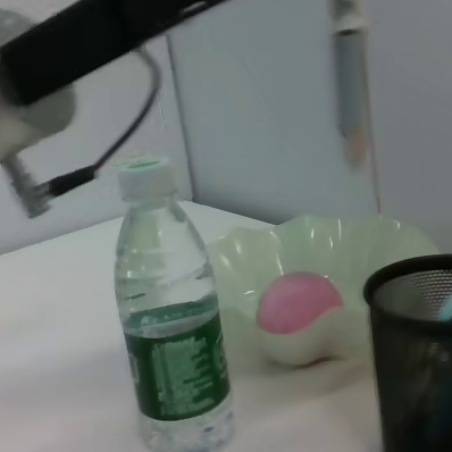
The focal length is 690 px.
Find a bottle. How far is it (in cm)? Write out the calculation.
Position in the image: (165, 281)
Opposite edges: (119, 315), (216, 299)
Size in pixels = √((216 - 119)² + (315 - 299)²) = 98 px
True size ≈ 5.8 cm
Distance = focal length × true size / size in pixels = 690 × 5.8 / 98 = 40.8 cm
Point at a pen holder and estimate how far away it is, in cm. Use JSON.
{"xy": [423, 352], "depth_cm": 32.4}
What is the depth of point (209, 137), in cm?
93.9
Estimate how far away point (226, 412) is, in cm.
41.7
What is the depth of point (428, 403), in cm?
33.3
